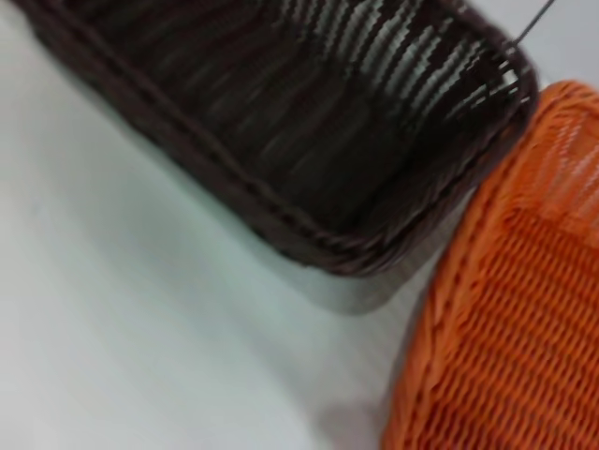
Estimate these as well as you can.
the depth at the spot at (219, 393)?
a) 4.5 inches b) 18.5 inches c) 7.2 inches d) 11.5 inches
d
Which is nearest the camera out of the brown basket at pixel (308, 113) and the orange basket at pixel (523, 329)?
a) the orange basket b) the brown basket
a
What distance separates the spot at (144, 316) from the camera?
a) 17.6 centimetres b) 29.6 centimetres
b
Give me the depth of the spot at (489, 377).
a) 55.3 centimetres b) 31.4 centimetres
b
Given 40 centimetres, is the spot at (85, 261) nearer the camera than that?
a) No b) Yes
b
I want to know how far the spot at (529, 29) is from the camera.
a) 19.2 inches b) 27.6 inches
a
